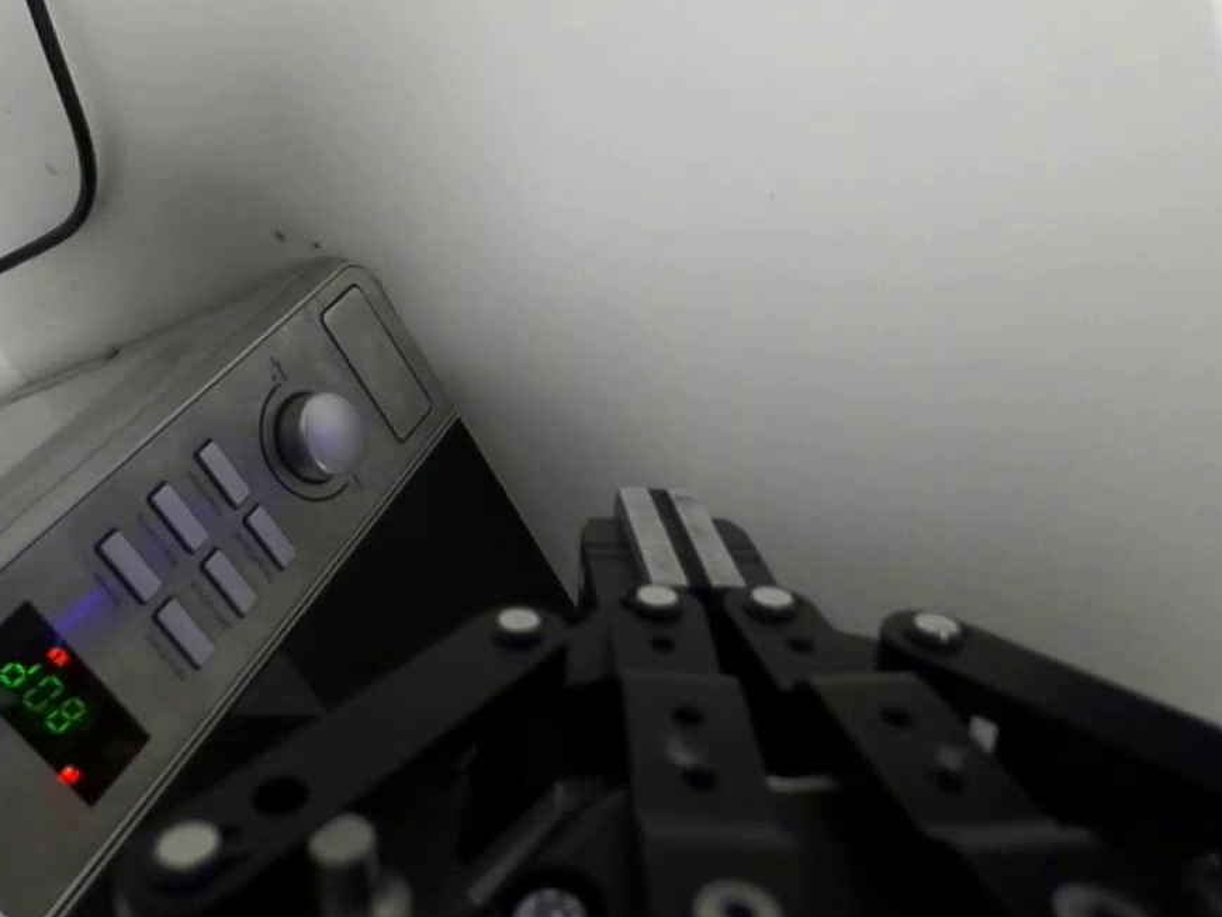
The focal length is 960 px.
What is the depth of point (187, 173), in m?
0.41
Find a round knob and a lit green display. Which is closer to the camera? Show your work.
Round knob: at (319, 435), depth ≈ 32.6 cm
Lit green display: at (58, 701), depth ≈ 25.7 cm
Compare the depths: 25.7 < 32.6
Closer to the camera: lit green display
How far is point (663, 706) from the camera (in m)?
0.10
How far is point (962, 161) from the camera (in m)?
0.27
